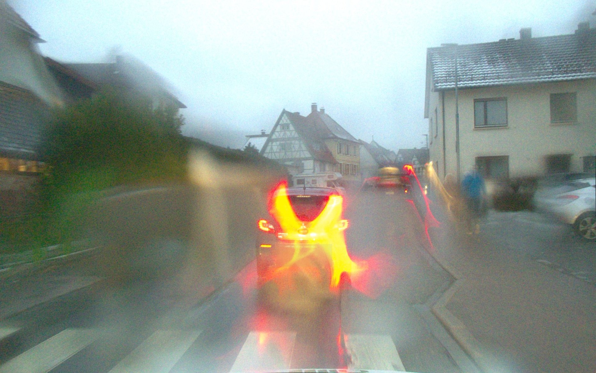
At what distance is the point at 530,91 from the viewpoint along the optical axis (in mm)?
24330

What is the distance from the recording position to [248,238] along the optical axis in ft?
25.5

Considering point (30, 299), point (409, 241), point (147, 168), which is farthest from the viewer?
point (147, 168)

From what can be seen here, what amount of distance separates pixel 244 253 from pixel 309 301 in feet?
3.96

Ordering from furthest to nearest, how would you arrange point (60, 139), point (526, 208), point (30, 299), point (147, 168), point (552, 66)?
point (552, 66)
point (526, 208)
point (147, 168)
point (60, 139)
point (30, 299)

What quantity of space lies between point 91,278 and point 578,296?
24.6 feet

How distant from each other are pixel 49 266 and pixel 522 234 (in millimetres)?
11554

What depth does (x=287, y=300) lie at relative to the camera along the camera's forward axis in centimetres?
756

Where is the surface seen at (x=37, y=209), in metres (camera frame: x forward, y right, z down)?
(15.46, -8.18, 0.78)

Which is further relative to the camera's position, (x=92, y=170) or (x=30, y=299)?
(x=92, y=170)

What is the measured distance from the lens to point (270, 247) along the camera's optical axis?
7.71 meters

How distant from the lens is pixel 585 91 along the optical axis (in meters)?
23.7

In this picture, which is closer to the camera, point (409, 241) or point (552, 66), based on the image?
point (409, 241)

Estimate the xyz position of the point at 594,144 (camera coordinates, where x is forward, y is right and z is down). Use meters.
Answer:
(23.57, 13.70, -1.74)

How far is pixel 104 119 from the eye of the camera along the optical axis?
16.8 meters

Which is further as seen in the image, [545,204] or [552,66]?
[552,66]

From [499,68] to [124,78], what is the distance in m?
31.6

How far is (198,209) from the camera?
66.8ft

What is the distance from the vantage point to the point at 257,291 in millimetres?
7497

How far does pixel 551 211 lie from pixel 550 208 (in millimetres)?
148

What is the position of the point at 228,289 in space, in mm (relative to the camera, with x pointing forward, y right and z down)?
(7514, -1115, 1515)

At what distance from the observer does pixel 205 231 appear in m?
17.7

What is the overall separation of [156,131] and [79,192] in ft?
10.3
